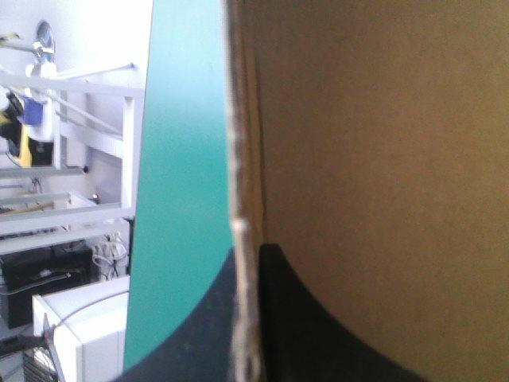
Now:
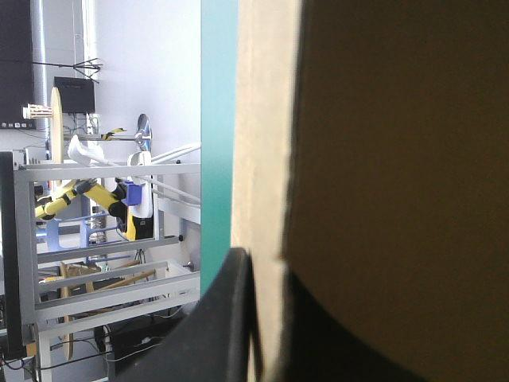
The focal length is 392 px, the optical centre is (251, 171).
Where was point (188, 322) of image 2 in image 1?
on the gripper
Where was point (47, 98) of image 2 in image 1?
out of view
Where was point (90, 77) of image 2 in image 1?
out of view
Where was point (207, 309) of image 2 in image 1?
on the gripper
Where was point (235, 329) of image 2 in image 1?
on the gripper
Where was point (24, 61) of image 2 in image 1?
out of view
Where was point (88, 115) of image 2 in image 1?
out of view
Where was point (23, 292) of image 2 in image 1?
out of view
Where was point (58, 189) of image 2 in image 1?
out of view
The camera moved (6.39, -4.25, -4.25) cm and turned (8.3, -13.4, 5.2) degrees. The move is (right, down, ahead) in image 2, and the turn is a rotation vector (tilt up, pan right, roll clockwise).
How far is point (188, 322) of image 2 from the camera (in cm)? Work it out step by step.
Same point in image 1: it moves with the camera, so can't triangulate
Depth ≈ 7.8 cm
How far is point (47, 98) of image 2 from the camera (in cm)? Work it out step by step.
Same point in image 1: out of view, so can't triangulate
Depth ≈ 460.9 cm
